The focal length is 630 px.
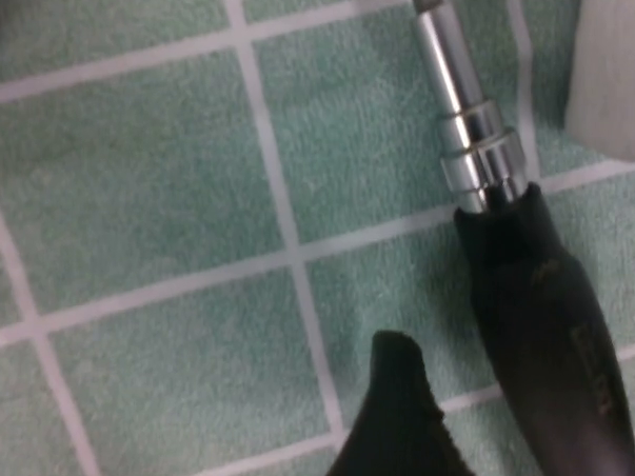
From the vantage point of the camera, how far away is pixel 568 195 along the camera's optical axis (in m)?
0.135

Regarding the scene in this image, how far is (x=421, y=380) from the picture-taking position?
9.0 centimetres

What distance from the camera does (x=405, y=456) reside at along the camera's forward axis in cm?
6.4

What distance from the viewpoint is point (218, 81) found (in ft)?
0.387

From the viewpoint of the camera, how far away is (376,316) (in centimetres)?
13.3

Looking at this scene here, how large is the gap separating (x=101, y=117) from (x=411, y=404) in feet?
0.249

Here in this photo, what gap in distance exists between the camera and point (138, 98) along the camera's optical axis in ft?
0.382

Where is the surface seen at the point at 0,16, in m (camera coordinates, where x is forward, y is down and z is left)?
(0.111, -0.039, 0.055)

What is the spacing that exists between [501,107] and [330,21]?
0.038m

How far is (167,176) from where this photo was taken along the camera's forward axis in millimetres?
122

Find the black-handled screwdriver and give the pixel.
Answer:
[549,336]

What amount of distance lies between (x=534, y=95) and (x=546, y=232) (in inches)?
1.19

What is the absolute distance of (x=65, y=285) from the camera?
0.122 metres

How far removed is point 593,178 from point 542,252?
30 mm

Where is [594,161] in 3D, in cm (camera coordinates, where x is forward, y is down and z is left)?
(13.4, -1.6, -5.7)
